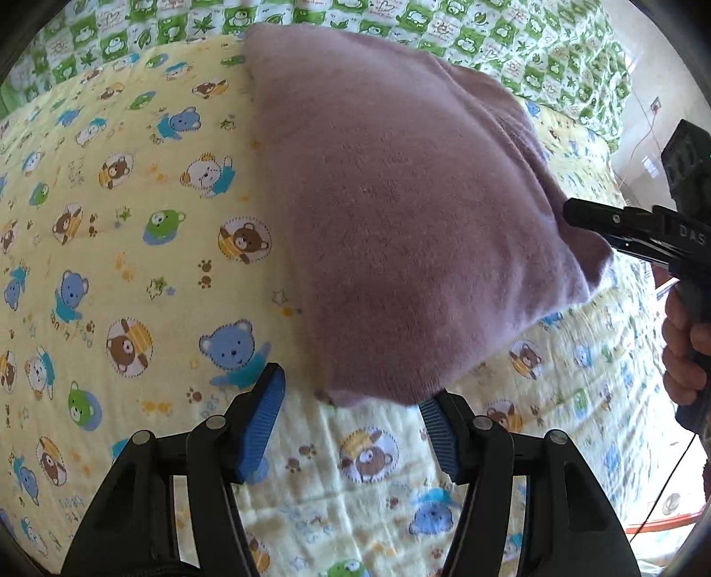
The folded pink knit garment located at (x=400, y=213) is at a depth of 107 mm.
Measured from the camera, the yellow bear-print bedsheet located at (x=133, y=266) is 110 mm away.
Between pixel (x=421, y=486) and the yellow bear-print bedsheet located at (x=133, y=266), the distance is 196 mm.
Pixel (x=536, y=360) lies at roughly 158 mm from the camera.
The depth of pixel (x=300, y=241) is 112 mm.
